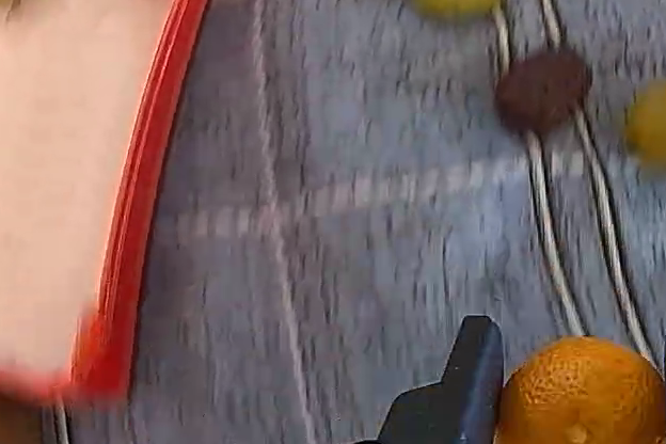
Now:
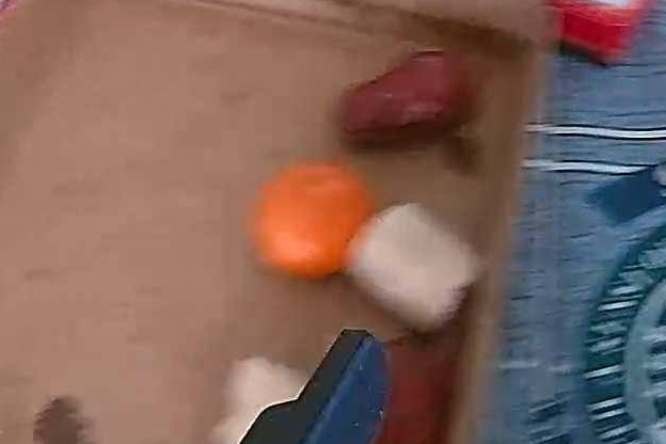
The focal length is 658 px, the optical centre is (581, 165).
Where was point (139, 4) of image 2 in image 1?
out of view
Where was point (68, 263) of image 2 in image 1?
out of view
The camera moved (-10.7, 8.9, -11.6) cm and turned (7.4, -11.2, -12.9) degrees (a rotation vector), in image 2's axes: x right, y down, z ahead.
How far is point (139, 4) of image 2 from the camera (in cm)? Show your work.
Same point in image 1: out of view, so can't triangulate
Estimated depth ≈ 22.7 cm
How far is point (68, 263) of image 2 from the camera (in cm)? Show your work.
Same point in image 1: out of view, so can't triangulate
Estimated depth ≈ 17.5 cm
